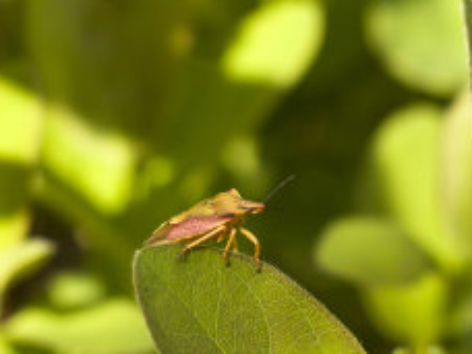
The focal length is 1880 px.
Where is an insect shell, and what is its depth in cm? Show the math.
Position in the image: (212, 224)
Opposite edges: (145, 241), (261, 210)
Apparent size = sqrt((261 - 145)^2 + (241 - 210)^2) = 120 px
Physical size ≈ 1.2 cm
Distance = focal length * physical size / apparent size = 1880 * 1.2 / 120 = 18.8 cm
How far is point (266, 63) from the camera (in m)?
0.24
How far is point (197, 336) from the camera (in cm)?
17.5
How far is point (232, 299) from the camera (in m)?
0.18
